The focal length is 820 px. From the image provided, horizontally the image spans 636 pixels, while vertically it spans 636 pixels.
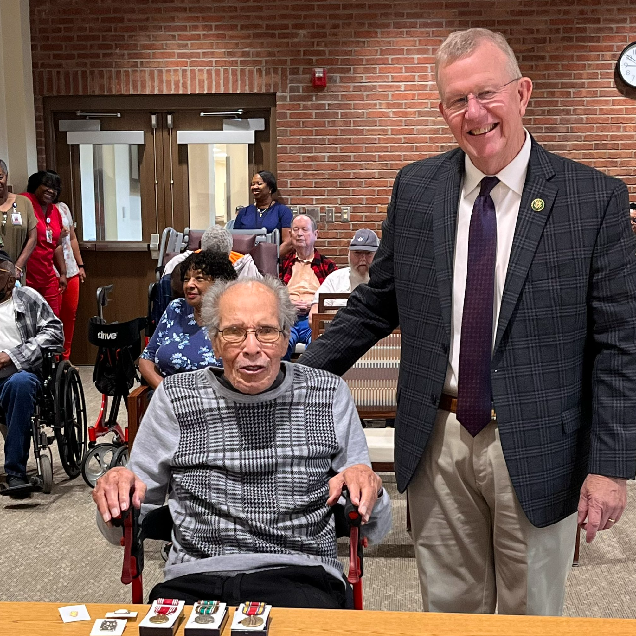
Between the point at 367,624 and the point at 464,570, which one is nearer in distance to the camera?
the point at 367,624

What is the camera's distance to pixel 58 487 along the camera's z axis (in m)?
4.03

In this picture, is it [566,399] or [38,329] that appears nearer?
[566,399]

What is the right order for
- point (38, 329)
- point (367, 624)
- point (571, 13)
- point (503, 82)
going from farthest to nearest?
point (571, 13)
point (38, 329)
point (503, 82)
point (367, 624)

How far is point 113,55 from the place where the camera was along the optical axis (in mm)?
6541

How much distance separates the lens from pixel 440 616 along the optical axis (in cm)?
123

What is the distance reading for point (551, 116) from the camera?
6420 mm

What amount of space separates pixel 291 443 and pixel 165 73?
5402 millimetres

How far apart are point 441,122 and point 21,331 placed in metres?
3.83

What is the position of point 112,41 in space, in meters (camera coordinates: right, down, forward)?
(-1.64, -2.21, 6.53)

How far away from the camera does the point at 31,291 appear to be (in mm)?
3964

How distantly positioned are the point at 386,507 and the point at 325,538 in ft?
0.51

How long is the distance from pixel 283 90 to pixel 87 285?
234 cm

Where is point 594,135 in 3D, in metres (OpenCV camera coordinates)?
(2.18, -1.44, 6.43)

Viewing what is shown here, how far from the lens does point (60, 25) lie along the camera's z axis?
6.55 metres

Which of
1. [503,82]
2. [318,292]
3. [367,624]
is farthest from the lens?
[318,292]

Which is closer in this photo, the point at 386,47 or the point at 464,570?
the point at 464,570

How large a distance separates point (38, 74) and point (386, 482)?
4.60 meters

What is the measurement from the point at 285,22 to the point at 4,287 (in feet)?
11.7

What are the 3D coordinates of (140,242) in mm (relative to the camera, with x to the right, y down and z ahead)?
(-1499, -641, 6912)

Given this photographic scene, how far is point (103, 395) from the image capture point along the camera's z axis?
415cm

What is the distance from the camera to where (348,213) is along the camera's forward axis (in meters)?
6.57

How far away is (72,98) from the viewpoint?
671cm
